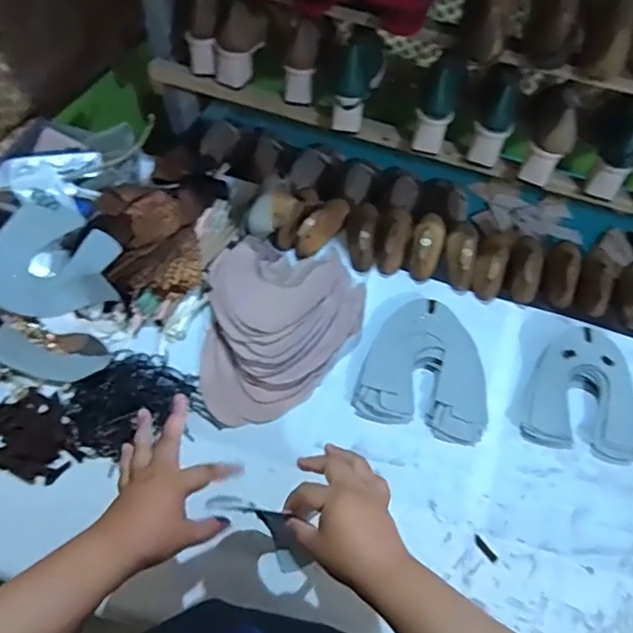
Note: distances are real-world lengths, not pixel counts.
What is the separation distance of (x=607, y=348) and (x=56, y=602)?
739 mm

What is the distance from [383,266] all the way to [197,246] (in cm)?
29.4

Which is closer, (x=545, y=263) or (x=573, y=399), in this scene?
(x=573, y=399)

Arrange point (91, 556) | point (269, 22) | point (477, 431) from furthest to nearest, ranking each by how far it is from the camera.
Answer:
point (269, 22) → point (477, 431) → point (91, 556)

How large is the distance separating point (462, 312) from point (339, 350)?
0.211 metres

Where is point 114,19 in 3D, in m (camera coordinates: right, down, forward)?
(-0.396, -0.584, 1.151)

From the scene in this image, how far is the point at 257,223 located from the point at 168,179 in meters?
0.240

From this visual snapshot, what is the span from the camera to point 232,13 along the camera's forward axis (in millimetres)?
904

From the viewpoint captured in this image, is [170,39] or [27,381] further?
[170,39]

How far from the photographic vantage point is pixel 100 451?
29.63 inches

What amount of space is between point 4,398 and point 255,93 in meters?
0.622

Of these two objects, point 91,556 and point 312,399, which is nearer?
point 91,556

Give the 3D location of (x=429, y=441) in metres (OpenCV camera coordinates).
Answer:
(0.154, 0.169, 0.767)

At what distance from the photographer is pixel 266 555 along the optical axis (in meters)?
0.679

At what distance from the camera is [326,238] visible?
37.29 inches

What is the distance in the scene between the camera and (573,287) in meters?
0.870

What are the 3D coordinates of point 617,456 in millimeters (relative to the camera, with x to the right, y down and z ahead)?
(408, 189, 756)

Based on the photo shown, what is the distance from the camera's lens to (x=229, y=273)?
2.847 feet

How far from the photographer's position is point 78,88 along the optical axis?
1143 mm

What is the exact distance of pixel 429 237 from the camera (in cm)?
89.9

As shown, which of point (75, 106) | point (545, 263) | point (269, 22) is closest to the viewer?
point (545, 263)

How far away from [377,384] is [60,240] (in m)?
0.523

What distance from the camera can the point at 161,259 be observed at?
0.846 meters
